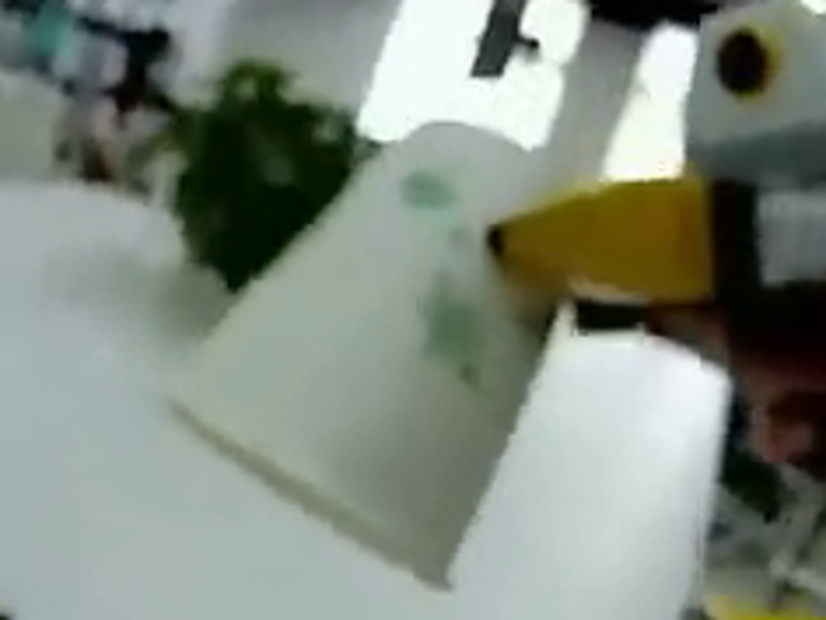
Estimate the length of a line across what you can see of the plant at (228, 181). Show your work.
Actual span ≈ 21.3 cm
Opposite edges: (182, 229), (310, 100)
Apparent span = √((310 - 182)² + (229 - 100)²) = 182 px
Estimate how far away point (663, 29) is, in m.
4.899
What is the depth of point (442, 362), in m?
0.131
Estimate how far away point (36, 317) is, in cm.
71.4
